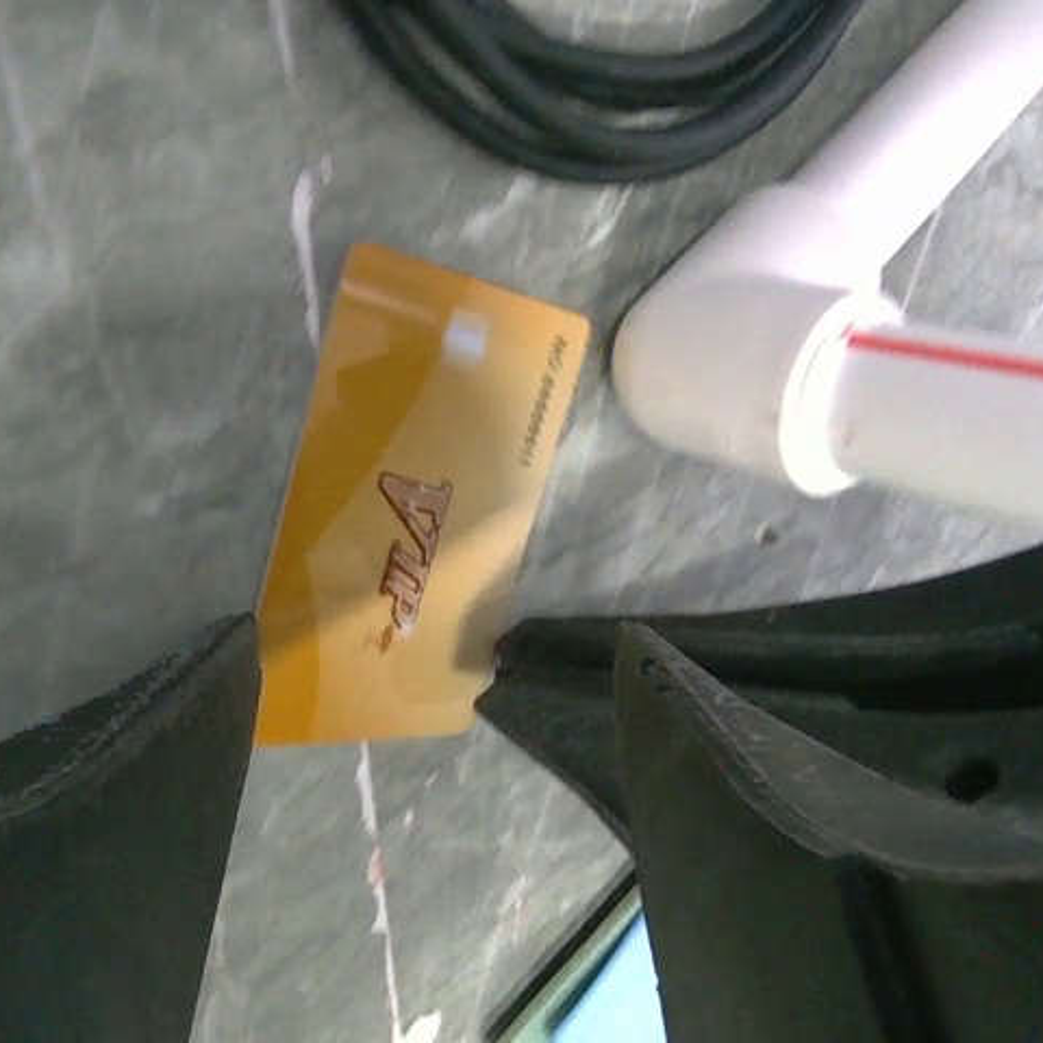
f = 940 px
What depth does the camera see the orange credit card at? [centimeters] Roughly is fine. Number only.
16
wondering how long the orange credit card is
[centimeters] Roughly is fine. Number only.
9
